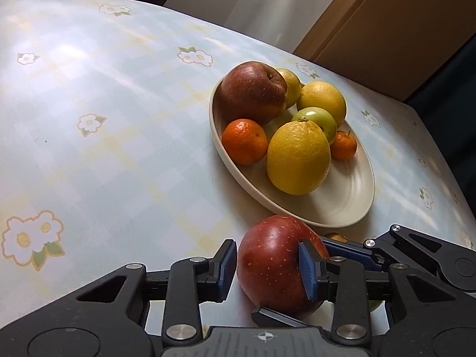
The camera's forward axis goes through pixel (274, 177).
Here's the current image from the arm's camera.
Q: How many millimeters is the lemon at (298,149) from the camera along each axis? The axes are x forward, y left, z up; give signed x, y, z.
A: [218, -24, 22]
